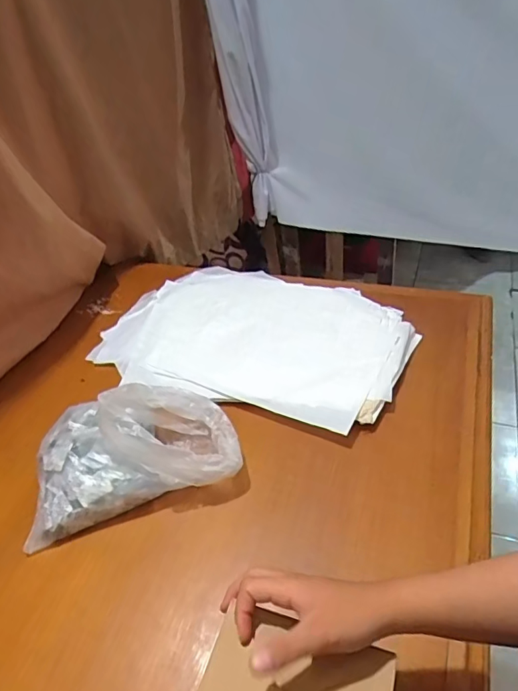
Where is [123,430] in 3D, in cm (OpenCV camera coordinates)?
(-16.2, 10.2, 60.1)

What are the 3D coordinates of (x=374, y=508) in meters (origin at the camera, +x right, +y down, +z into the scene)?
(0.142, 0.200, 0.617)

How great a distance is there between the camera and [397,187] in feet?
3.447

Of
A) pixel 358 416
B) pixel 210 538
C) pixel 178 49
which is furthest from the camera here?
pixel 178 49

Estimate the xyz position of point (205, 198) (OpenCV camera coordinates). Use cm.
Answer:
(-13.7, -37.8, 129.0)

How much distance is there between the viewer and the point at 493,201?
1.041 m

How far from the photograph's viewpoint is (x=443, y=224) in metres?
1.163

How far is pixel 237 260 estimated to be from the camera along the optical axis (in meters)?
2.120

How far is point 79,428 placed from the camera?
0.640 meters

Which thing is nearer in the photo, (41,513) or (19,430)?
(41,513)

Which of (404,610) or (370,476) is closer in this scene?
(404,610)

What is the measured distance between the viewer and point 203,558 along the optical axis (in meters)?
0.578

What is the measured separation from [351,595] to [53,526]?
0.375 meters

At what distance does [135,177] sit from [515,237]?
2.848 feet

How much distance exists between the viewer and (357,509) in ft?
2.027

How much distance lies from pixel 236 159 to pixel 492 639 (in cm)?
120.2

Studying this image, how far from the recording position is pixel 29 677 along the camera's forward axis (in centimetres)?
49.3

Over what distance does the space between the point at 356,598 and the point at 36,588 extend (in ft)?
1.229

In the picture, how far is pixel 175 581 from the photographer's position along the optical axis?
559 millimetres

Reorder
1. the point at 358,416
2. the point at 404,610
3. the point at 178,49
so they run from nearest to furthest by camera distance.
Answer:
the point at 404,610 < the point at 358,416 < the point at 178,49

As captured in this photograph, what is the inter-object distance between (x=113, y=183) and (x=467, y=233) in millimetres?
808

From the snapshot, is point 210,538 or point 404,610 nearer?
point 404,610

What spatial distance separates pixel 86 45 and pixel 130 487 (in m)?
0.767
